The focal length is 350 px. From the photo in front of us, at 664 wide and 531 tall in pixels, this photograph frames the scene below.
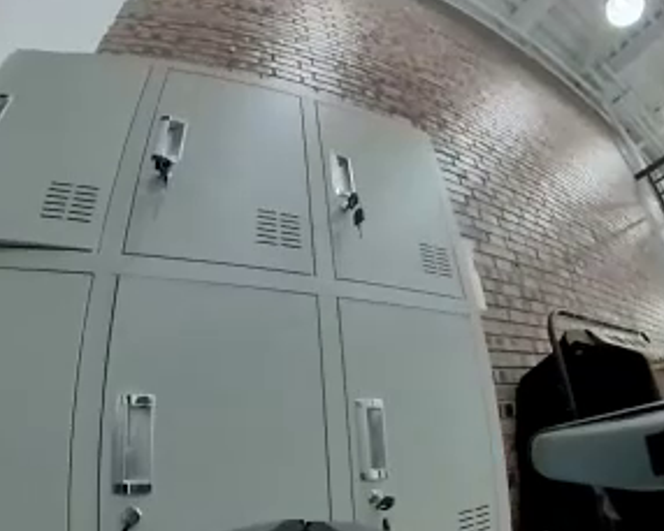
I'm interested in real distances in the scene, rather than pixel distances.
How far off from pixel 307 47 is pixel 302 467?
75.29 inches

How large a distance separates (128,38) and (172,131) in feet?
3.992

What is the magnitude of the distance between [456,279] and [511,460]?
785 millimetres

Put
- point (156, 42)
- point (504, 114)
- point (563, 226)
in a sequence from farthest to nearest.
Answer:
1. point (504, 114)
2. point (563, 226)
3. point (156, 42)

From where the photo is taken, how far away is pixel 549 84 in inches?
148.85

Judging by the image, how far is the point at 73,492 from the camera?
9.54 inches

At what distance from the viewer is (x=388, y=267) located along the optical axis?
22.35 inches

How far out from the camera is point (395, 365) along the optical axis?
0.482 metres

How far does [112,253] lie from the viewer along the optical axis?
392mm

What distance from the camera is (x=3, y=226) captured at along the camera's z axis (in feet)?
1.109

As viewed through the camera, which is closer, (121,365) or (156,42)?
(121,365)

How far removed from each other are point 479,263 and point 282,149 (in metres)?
1.036

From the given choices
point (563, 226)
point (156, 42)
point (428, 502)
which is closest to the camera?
point (428, 502)

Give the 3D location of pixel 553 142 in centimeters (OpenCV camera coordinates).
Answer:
(176.4, -104.2, 264.6)

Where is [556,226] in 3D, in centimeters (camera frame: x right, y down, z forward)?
(127.1, -26.7, 189.4)

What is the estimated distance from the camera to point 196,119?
1.849 ft

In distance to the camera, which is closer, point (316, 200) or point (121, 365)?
point (121, 365)

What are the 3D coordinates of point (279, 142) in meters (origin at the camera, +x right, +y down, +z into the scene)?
(-0.087, -0.216, 0.612)

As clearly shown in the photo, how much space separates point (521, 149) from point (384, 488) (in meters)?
2.382

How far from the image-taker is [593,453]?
131mm

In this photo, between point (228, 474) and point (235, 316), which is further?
point (235, 316)

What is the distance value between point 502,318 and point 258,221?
3.660 ft

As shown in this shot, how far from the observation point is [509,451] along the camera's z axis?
994mm
